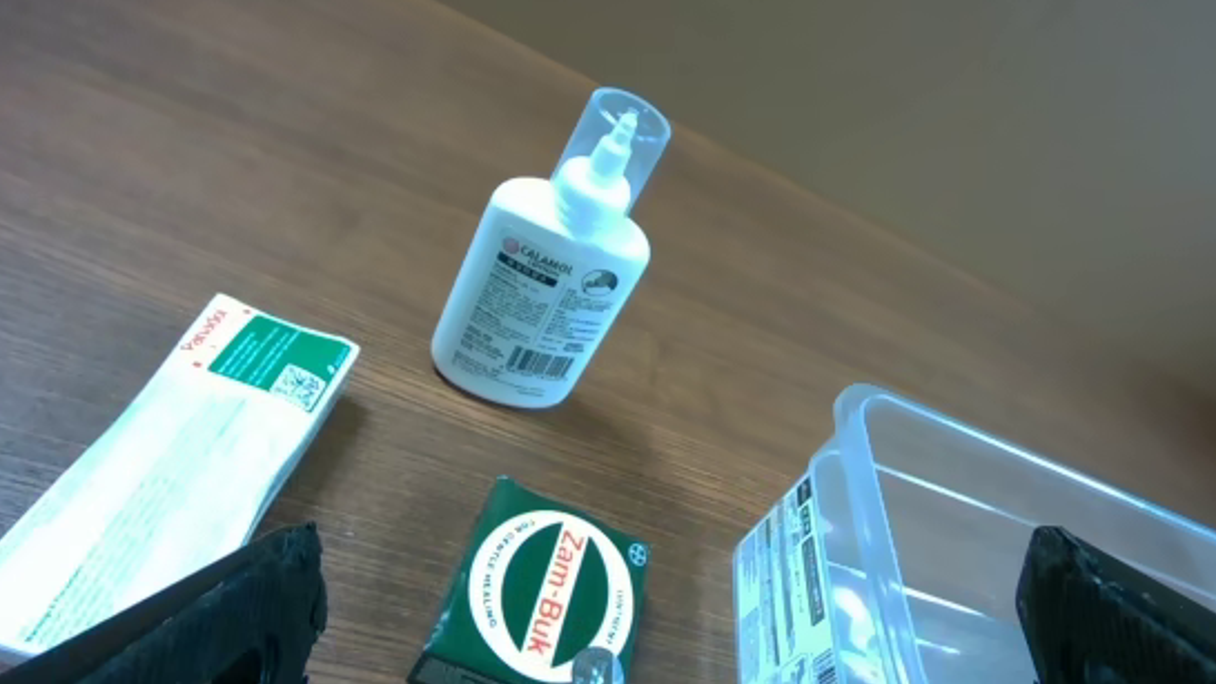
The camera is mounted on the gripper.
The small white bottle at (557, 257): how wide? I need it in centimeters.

The small white bottle at (557, 257): about 6.0 cm.

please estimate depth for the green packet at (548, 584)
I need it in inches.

9.2 in.

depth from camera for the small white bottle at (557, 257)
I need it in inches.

I'd estimate 10.2 in.

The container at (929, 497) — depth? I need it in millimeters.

Roughly 291 mm from the viewpoint.

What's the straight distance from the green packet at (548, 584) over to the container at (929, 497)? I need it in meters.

0.155 m

